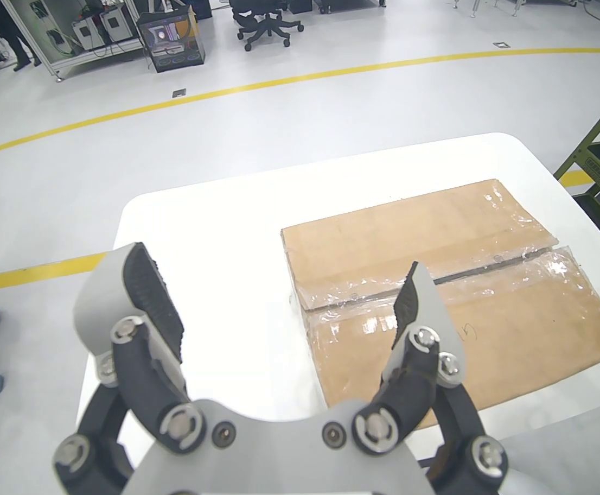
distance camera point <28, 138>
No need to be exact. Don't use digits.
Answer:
one hundred ninety-two centimetres
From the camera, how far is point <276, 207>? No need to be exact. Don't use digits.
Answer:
fifty-seven centimetres
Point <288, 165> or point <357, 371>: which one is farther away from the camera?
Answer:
point <288, 165>
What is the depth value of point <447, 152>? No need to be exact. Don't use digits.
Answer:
sixty-four centimetres
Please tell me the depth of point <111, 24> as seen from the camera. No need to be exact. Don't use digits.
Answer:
two hundred twenty-six centimetres
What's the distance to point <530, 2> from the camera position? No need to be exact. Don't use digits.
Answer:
three hundred two centimetres
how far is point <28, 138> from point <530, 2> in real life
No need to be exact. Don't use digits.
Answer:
five hundred seventy-six centimetres
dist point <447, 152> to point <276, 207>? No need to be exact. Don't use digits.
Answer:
forty-three centimetres
